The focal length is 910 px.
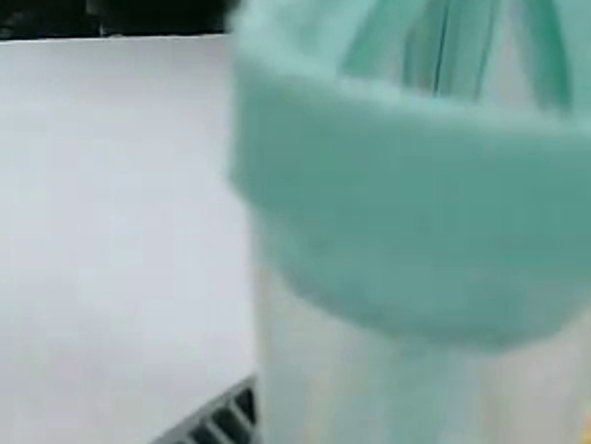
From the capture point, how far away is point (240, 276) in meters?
0.349

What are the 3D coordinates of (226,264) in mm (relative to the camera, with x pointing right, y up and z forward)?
(-27, -16, 355)

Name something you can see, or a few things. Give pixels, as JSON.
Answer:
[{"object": "green cap", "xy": [459, 199]}]

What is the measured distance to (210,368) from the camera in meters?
0.315

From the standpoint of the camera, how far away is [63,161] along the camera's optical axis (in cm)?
41.1

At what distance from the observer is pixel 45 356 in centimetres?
32.4

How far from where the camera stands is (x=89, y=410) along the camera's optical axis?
0.304 m

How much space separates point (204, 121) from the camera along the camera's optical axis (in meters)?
0.430

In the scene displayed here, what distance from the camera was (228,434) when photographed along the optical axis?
0.391 ft

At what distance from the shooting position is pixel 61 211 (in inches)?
15.13

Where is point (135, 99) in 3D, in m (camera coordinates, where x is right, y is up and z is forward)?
(-0.077, 0.059, 0.446)
